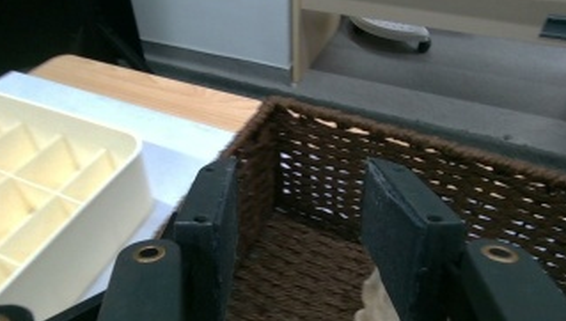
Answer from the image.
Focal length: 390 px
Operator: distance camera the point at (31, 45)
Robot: roughly 125.7 cm
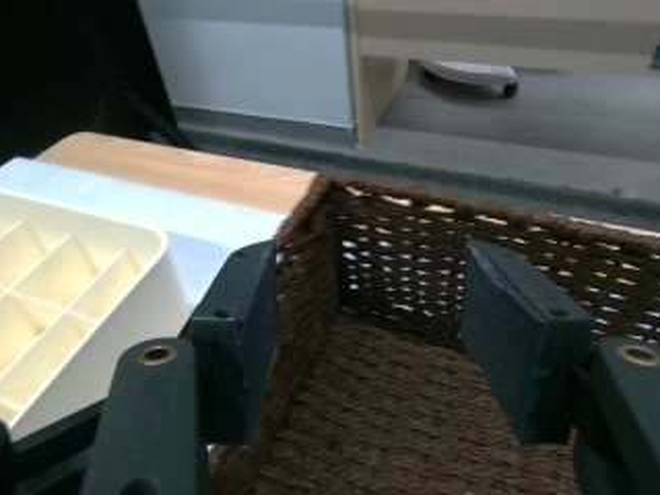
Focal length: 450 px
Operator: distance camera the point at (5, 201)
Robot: roughly 36.9 cm
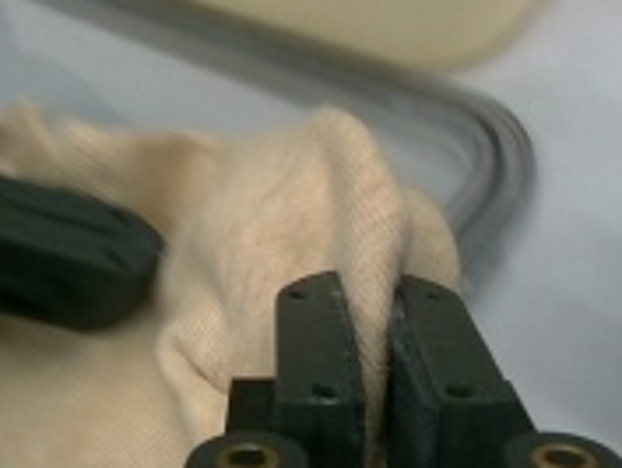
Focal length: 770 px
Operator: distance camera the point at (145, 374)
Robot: roughly 14.8 cm
